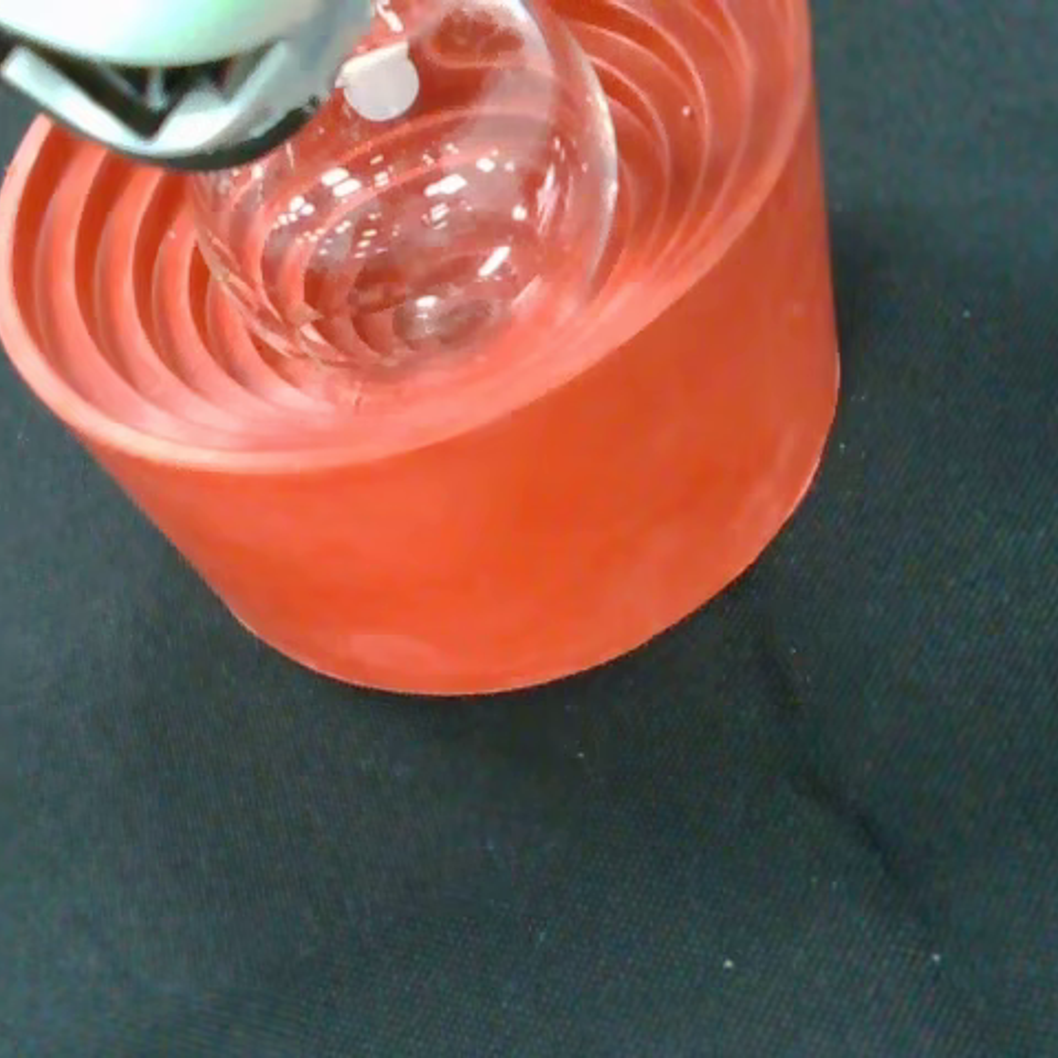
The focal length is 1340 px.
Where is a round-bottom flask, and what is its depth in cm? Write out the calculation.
Location: (422, 199)
Edges: (275, 346), (585, 58)
Apparent size = √((585 - 275)² + (346 - 58)²) = 423 px
Actual size ≈ 4.7 cm
Depth = focal length · actual size / apparent size = 1340 · 4.7 / 423 = 14.9 cm
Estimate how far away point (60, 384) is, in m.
0.141
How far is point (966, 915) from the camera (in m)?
0.139
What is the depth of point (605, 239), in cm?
14.7
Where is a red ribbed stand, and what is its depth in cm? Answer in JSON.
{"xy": [463, 463], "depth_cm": 12.7}
